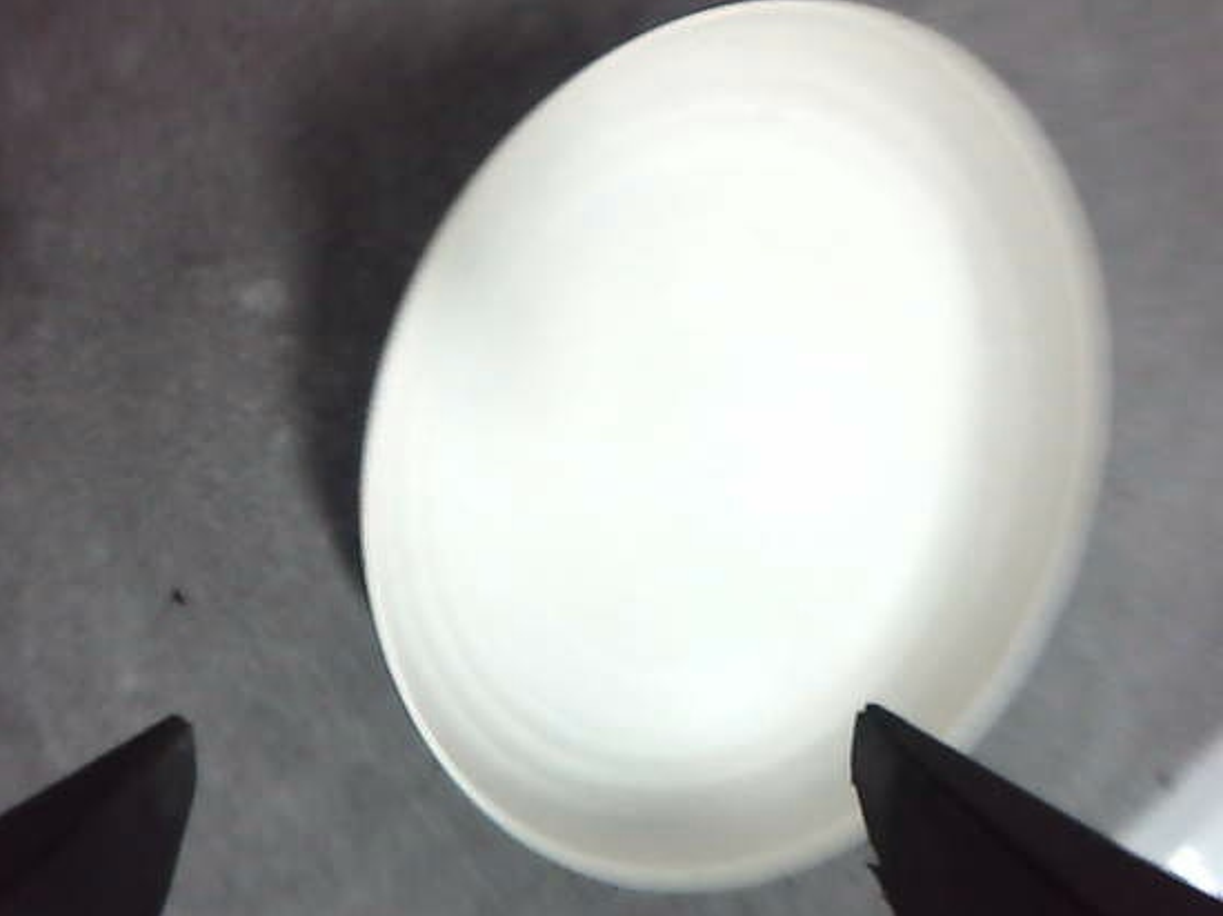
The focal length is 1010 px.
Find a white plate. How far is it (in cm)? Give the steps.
Pixel: (734, 430)
Edge pixels: (561, 863), (911, 24)
Apparent size = sqrt((911 - 561)^2 + (863 - 24)^2) = 909 px
Physical size ≈ 21.2 cm
Distance from the camera = focal length * physical size / apparent size = 1010 * 21.2 / 909 = 23.6 cm
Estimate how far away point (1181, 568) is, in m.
0.334
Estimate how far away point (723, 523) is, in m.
0.258
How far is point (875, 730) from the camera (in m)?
0.116
